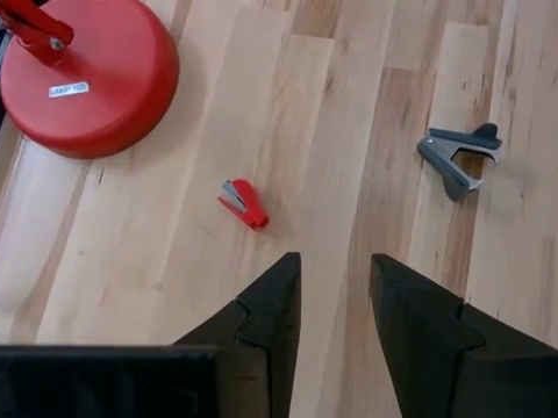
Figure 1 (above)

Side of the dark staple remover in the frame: right.
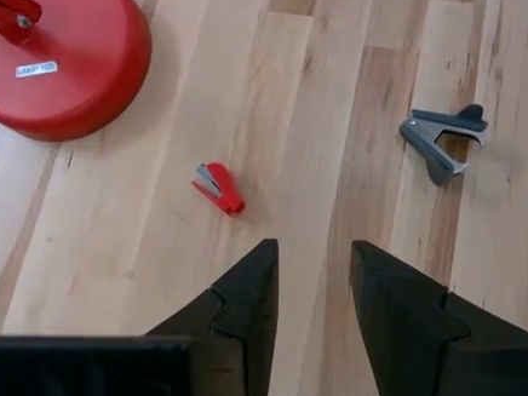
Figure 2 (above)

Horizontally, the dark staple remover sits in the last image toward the right.
